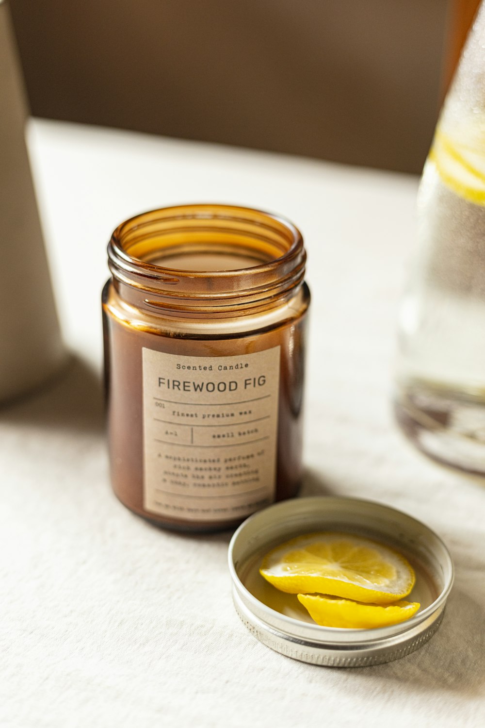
Input: Measure longest side of the lemon slice at <339, 568>. Use inches. Just the number.
Output: 2
Input: For a two-finger grasp, how wide is the silver metal lid? Use inches. Just the number.
Output: 3
Input: Now determine: the lid rim at <337, 633> or the candle wax inside jar at <206, 262>, which is farther from the camera?
Output: candle wax inside jar
Input: At what distance from the camera does the silver metal lid appear? Use inches. Just the number.
Output: 16
Input: What is the longest dimension of the jar neck threads? Use inches. Just the number.
Output: 3
Input: Determine the physical width of the amber glass jar at <205, 364>. Use inches. Just the number.
Output: 3
